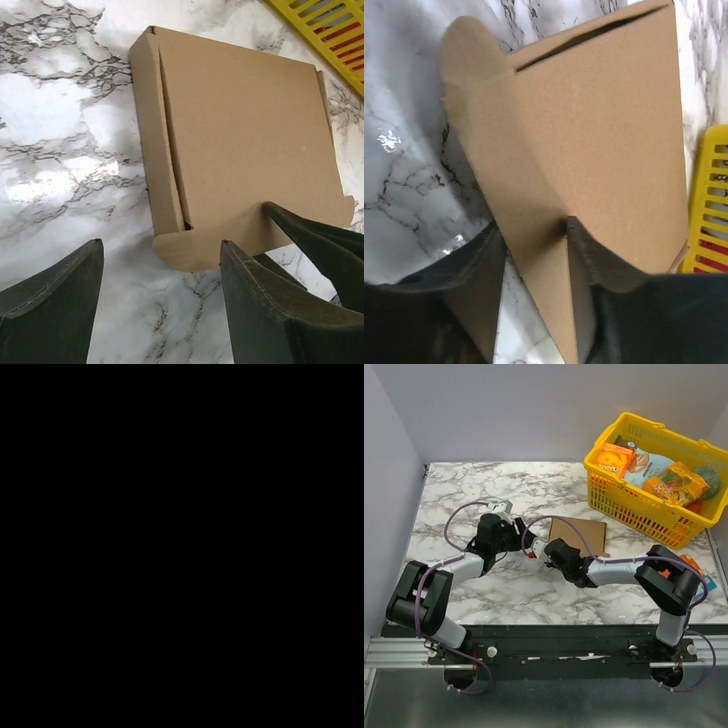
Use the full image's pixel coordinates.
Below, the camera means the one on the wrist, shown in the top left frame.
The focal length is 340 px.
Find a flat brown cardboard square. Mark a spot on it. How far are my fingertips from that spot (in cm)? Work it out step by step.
Where the fingertips would meet: pixel (160, 248), depth ≈ 14.9 cm
Flat brown cardboard square: pixel (241, 132), depth ≈ 25.2 cm
Ahead = object depth − fingertip depth = 25.2 − 14.9 = 10.3 cm
Right of the fingertips ≈ 5.6 cm
Down from the fingertips ≈ -7.4 cm
Total distance = √(ahead² + right² + down²) = √(10.3² + 5.6² + (-7.4)²) = 13.9 cm
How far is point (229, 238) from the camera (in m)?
0.232
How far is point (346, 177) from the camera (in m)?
0.411
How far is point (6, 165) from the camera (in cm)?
18.5
